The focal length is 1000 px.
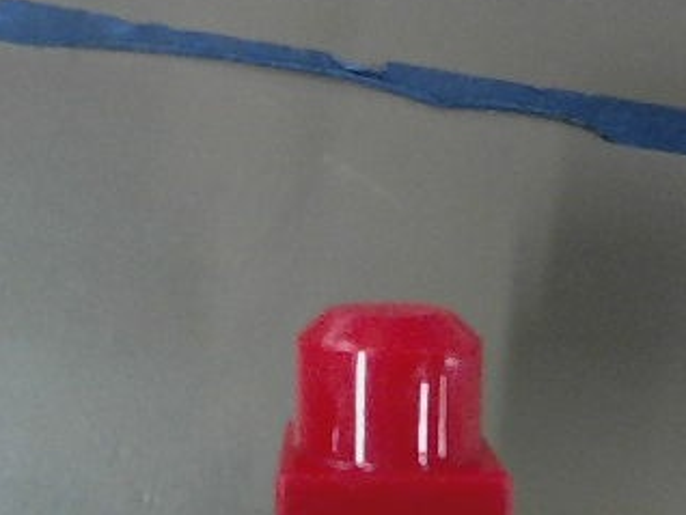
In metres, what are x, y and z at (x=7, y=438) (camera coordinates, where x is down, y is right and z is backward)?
(0.043, -0.079, -0.232)

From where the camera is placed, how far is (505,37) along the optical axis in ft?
0.734

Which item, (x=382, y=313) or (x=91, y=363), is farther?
(x=91, y=363)

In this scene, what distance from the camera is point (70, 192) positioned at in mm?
227

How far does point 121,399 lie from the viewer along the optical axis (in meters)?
0.231

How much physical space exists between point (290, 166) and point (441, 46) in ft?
0.142

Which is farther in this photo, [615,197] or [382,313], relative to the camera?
[615,197]

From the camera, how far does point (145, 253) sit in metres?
0.228

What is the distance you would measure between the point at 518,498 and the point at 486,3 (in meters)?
0.113

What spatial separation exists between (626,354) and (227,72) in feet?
0.364

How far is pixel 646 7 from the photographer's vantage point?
0.223m

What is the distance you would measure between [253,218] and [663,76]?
0.097 metres

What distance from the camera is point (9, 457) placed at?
23.2 cm

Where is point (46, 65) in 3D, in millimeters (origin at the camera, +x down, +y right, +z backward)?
(-44, -67, -225)

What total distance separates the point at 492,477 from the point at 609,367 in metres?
0.102

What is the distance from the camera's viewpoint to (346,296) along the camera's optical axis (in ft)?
0.747

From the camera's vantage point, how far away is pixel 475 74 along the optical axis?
0.224 metres

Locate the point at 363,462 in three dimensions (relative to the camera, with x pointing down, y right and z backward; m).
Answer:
(0.028, 0.003, -0.137)

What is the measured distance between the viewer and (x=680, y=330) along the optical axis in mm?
228

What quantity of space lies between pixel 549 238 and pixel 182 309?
0.279 feet

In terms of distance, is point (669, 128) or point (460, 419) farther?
point (669, 128)
